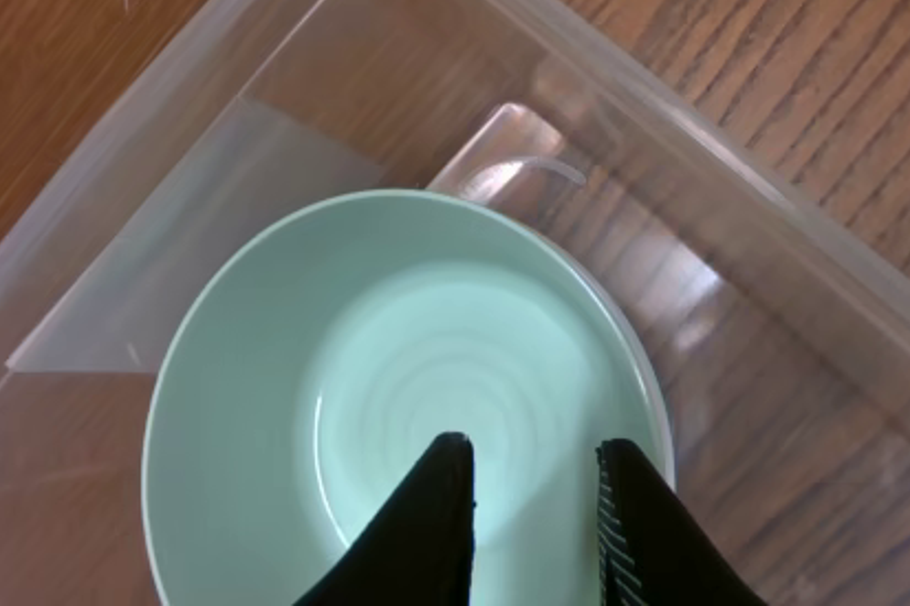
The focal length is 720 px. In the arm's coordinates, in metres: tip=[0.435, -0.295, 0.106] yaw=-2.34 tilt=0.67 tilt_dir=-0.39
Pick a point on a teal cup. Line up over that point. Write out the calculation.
Teal cup: at (397, 322)
Going straight down, the gripper lands at: (627, 404)
Offset right in the image: about -0.063 m
Offset up in the image: about 0.019 m
Image right, in the arm's axes = (cos(yaw), sin(yaw)) = (cos(-2.34), sin(-2.34)) = (-0.696, -0.718)
Image up, in the arm's axes = (-sin(yaw), cos(yaw)) = (0.718, -0.696)
Move = offset right * image right + offset up * image up = -0.063 * (-0.696, -0.718) + 0.019 * (0.718, -0.696) = (0.057, 0.032) m
Target = tip + move = (0.435, -0.295) + (0.057, 0.032) = (0.492, -0.263) m
Length of the move = sqrt(0.057^2 + 0.032^2) = 0.065 m
Already lined up (within 0.02 m)? 0.065 >= 0.02, so no
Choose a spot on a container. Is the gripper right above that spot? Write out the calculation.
Container: at (897, 481)
Going straight down, the gripper lands at: (627, 404)
Offset right in the image: about 0.063 m
Offset up in the image: about -0.019 m
Image right, in the arm's axes = (cos(yaw), sin(yaw)) = (cos(-2.34), sin(-2.34)) = (-0.696, -0.718)
Image up, in the arm's axes = (-sin(yaw), cos(yaw)) = (0.718, -0.696)
Move = offset right * image right + offset up * image up = 0.063 * (-0.696, -0.718) + (-0.019) * (0.718, -0.696) = (-0.057, -0.032) m
Target = tip + move = (0.435, -0.295) + (-0.057, -0.032) = (0.378, -0.327) m
Length of the move = sqrt((-0.057)^2 + (-0.032)^2) = 0.065 m
Lined up (within 0.02 m)? 0.065 >= 0.02, so no
